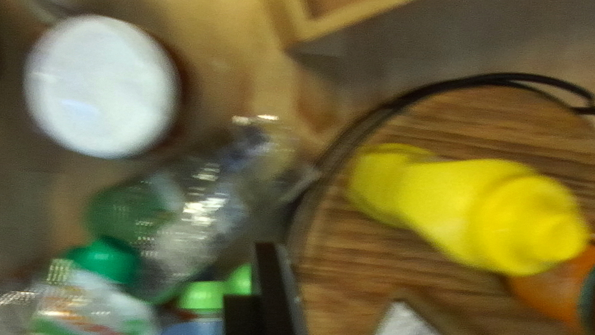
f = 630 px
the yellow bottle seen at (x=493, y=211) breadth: 44 mm
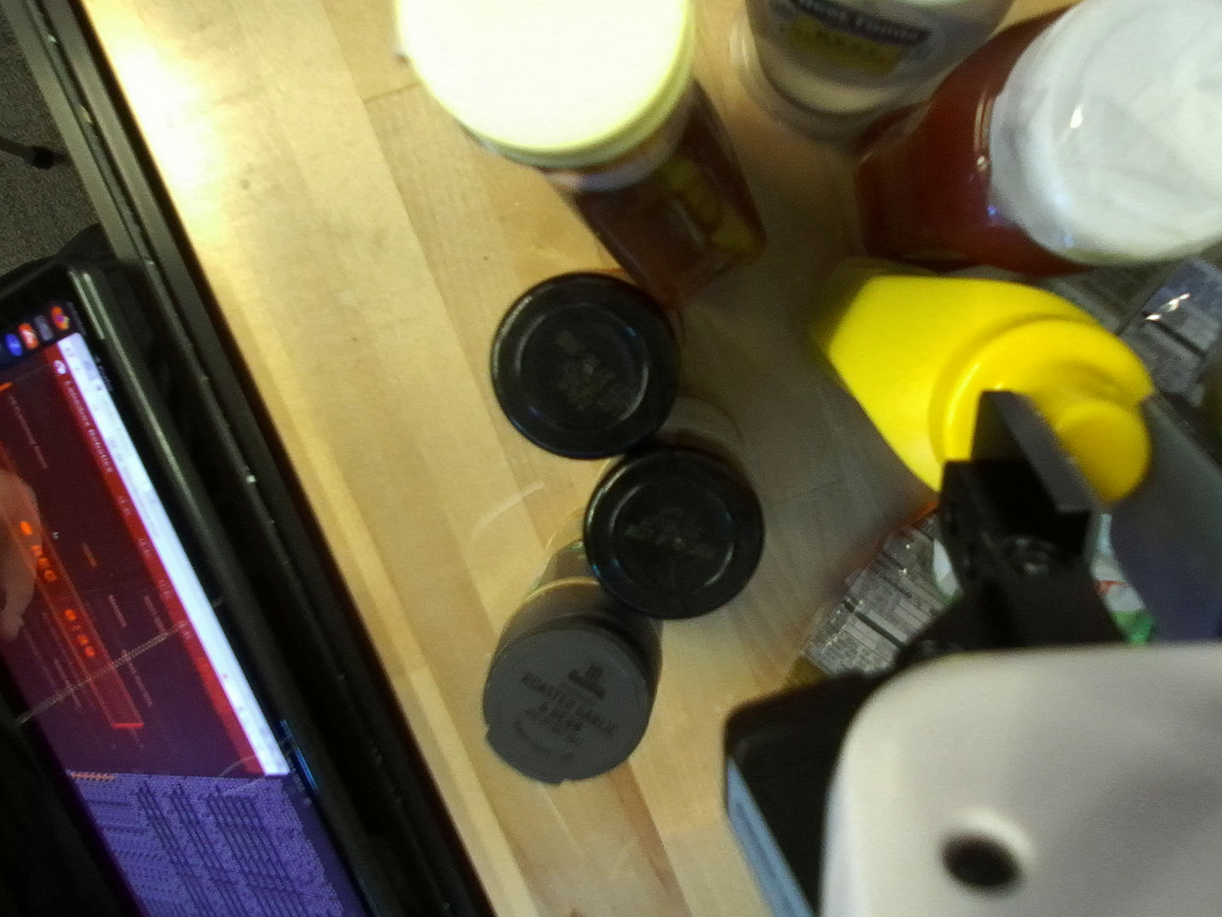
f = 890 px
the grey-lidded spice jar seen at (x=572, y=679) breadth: 42 mm
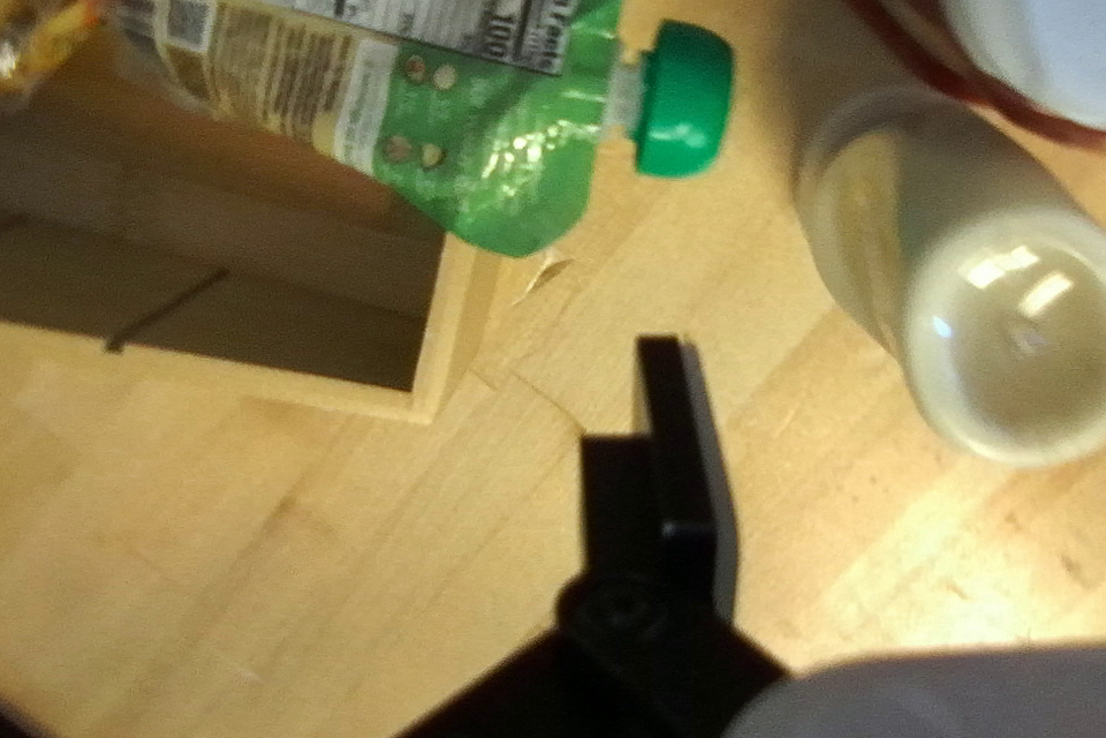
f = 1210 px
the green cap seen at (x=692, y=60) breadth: 17 mm
